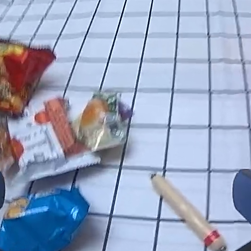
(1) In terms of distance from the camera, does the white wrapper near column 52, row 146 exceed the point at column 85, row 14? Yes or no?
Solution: No
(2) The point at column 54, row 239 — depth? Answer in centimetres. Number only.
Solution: 24.3
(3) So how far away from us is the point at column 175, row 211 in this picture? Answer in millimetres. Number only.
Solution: 276
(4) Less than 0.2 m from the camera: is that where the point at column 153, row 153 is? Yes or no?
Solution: No
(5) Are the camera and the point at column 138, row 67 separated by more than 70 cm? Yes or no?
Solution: No
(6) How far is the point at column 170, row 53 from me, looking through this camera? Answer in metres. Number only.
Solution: 0.399
